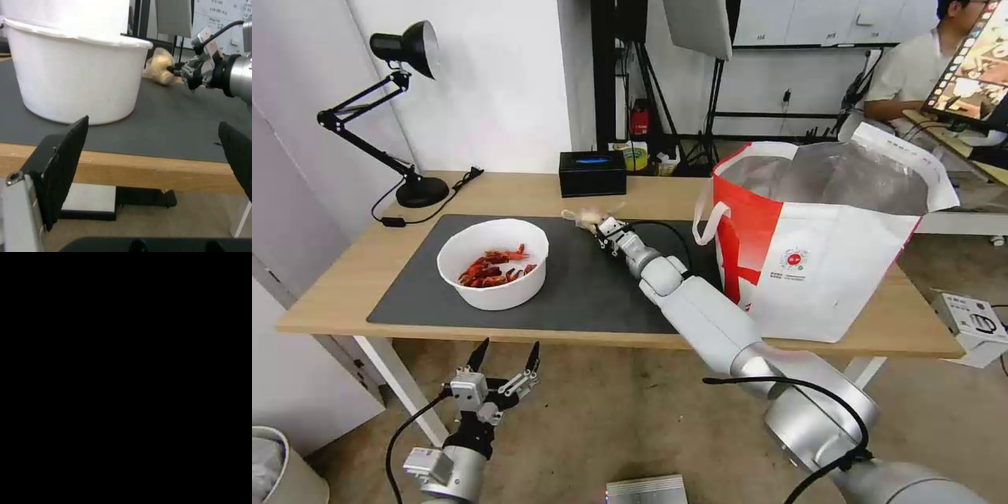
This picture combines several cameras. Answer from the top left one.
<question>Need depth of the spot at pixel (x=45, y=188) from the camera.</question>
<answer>8.1cm</answer>
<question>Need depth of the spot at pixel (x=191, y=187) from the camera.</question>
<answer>21.7cm</answer>
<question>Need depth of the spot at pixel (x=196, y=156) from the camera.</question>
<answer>22.9cm</answer>
